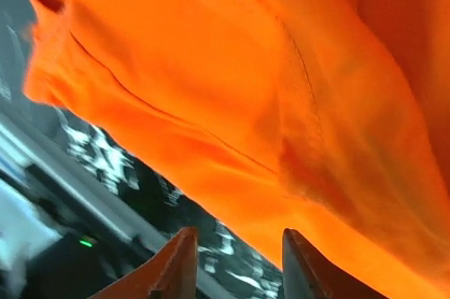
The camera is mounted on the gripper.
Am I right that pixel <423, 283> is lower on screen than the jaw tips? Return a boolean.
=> True
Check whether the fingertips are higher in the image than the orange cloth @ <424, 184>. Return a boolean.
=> False
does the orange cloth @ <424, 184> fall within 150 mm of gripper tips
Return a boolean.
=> True
